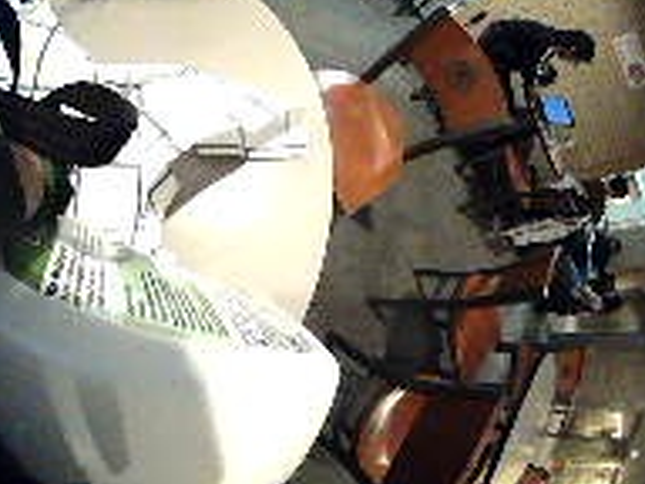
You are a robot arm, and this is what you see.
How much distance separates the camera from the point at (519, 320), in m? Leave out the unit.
2.035
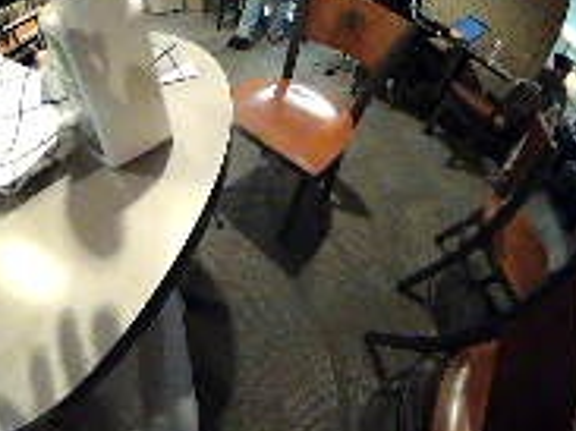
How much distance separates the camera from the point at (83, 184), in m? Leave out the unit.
0.155
